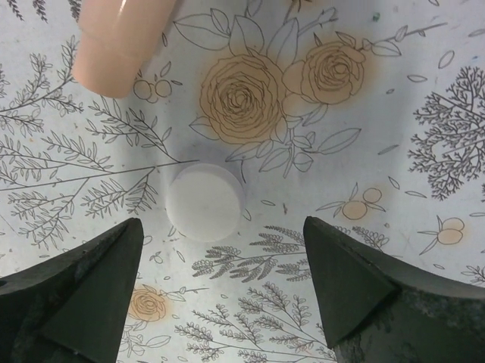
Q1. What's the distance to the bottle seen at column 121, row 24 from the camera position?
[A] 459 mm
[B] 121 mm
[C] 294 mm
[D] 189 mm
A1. B

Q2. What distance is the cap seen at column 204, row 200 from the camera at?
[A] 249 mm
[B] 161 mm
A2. B

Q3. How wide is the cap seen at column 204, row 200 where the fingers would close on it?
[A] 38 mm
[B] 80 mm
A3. A

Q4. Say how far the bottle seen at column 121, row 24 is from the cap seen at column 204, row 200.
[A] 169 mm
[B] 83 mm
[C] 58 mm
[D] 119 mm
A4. B

